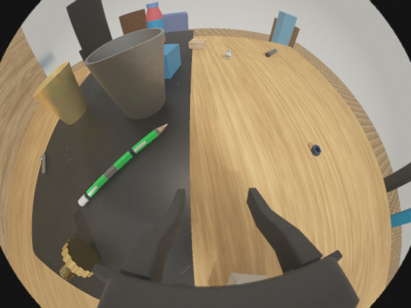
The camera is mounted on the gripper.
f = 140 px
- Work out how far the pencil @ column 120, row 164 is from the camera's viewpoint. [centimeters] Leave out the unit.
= 12.2
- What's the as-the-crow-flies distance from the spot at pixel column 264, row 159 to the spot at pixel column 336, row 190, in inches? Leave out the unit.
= 4.6
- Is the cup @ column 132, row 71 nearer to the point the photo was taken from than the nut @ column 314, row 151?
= Yes
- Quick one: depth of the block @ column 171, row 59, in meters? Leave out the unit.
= 0.175
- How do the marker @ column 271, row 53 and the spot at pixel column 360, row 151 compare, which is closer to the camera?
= spot at pixel column 360, row 151
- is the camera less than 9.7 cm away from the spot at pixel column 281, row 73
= No
